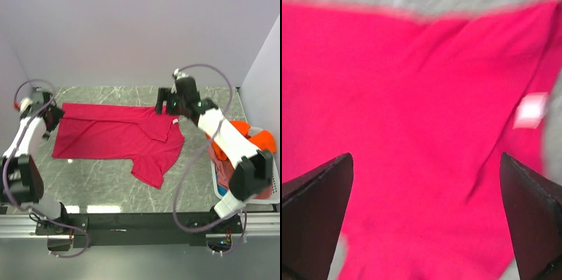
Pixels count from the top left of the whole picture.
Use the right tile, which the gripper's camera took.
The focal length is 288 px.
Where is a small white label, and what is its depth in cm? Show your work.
Location: (531, 109)
Opposite edges: (529, 128), (532, 93)
Size in the image = √((532 − 529)² + (128 − 93)²) = 35 px
Real size ≈ 3.9 cm
Depth = focal length × real size / size in the image = 288 × 3.9 / 35 = 32.1 cm
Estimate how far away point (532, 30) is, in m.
0.30
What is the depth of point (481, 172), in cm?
34.1
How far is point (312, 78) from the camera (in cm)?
39.3
